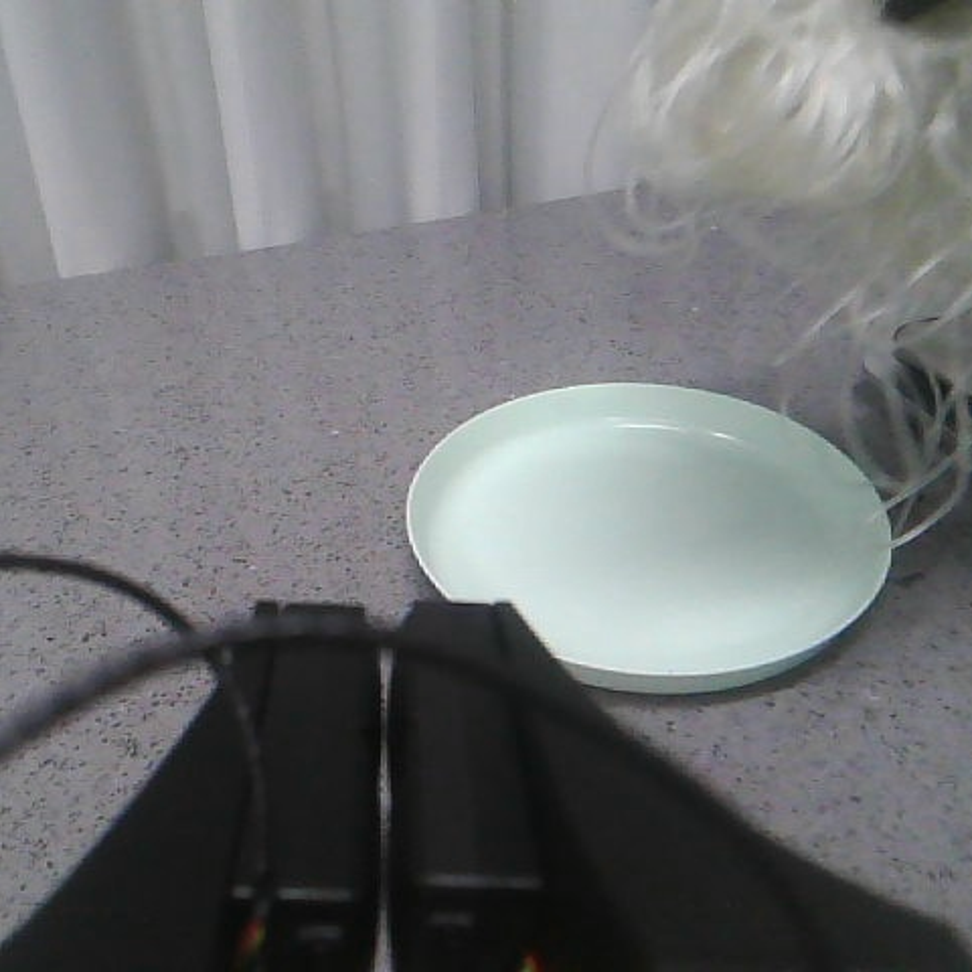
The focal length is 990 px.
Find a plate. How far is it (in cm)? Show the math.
Pixel: (681, 537)
Edges: (412, 538), (889, 538)
Size in pixels = 889 - 412 = 477 px
Actual size ≈ 17.8 cm
Distance from the camera = focal length * actual size / size in pixels = 990 * 17.8 / 477 = 36.9 cm
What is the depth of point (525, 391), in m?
0.51
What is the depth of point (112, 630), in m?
0.39
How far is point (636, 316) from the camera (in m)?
0.57
